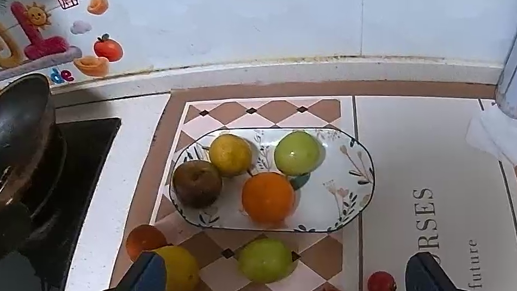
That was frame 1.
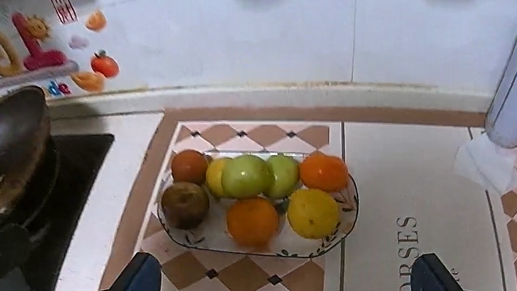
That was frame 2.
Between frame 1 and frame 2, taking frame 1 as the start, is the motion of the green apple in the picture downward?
no
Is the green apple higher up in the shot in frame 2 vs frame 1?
yes
